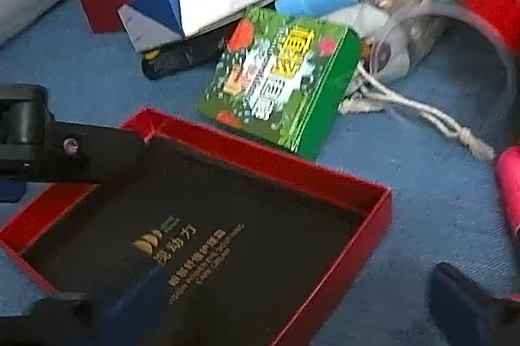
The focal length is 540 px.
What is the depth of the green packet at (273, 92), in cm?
24.5
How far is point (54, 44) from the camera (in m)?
0.39
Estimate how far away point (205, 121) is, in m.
0.27
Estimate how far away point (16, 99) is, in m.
0.11
